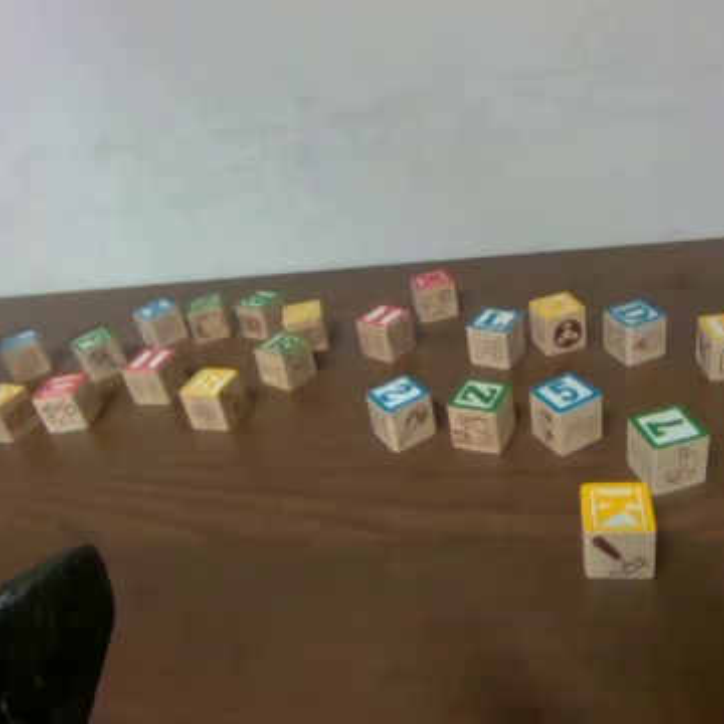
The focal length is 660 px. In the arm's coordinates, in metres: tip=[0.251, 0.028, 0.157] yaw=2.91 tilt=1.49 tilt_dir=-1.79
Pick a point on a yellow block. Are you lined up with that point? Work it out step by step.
Yellow block: pixel (618, 511)
Spot straight below the gripper: below the image
Offset right in the image ~ 0.062 m
Offset up in the image ~ 0.153 m
Image right, in the arm's axes = (cos(yaw), sin(yaw)) = (cos(2.91), sin(2.91)) = (-0.973, 0.230)
Image up, in the arm's axes = (-sin(yaw), cos(yaw)) = (-0.230, -0.973)
Move = offset right * image right + offset up * image up = 0.062 * (-0.973, 0.230) + 0.153 * (-0.230, -0.973) = (-0.096, -0.135) m
Target = tip + move = (0.251, 0.028) + (-0.096, -0.135) = (0.155, -0.107) m
Length of the move = sqrt((-0.096)**2 + (-0.135)**2) = 0.166 m
Lined up (within 0.02 m)? 0.166 >= 0.02, so no
